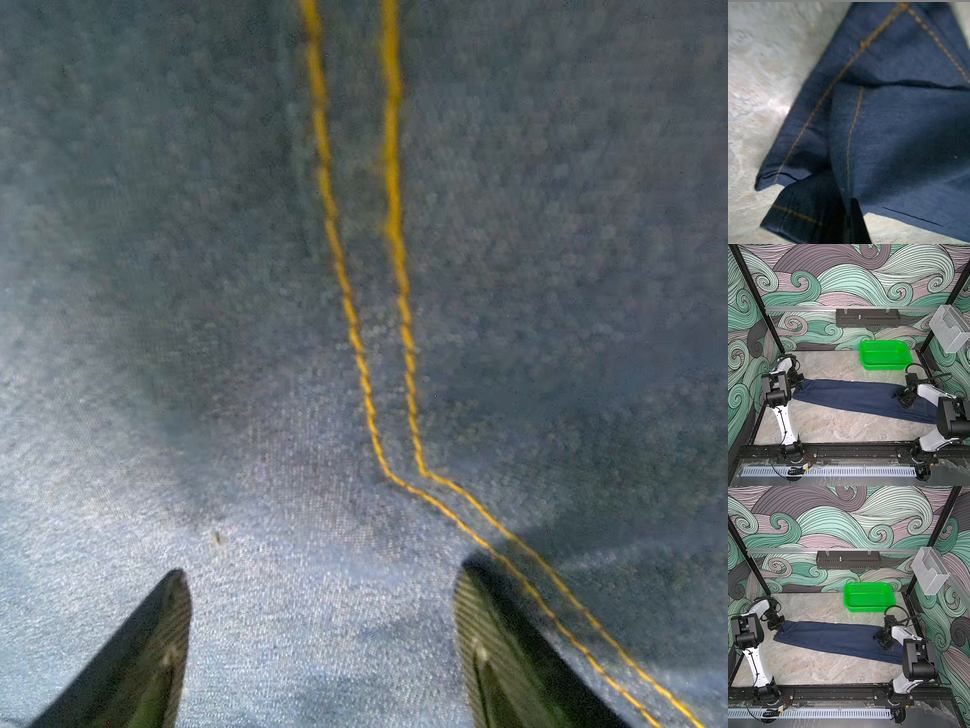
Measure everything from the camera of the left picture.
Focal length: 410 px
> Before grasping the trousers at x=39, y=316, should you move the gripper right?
nope
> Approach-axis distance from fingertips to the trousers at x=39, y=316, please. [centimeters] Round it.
2 centimeters.
